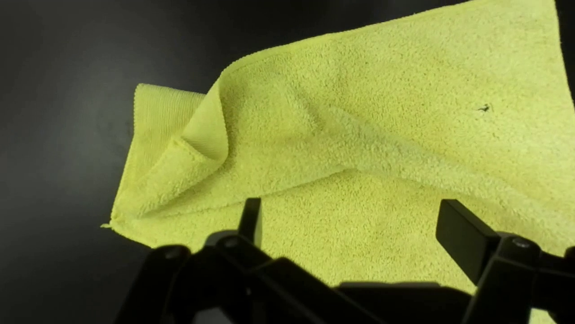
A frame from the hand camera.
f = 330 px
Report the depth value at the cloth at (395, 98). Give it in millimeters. 249 millimeters.
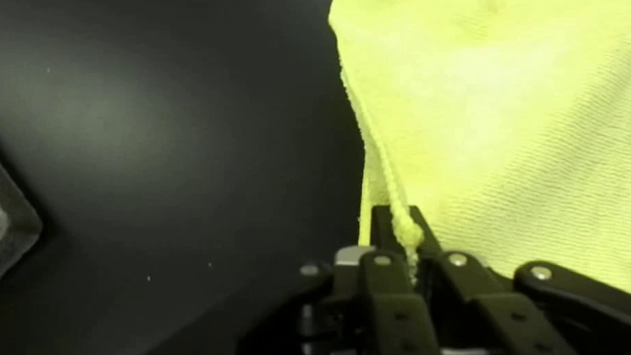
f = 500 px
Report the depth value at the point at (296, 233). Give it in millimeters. 269 millimeters.
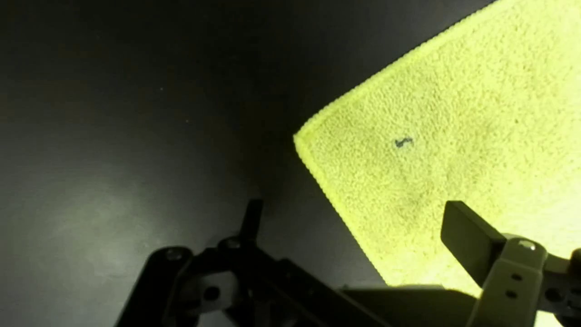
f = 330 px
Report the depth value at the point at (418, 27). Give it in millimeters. 156 millimeters.
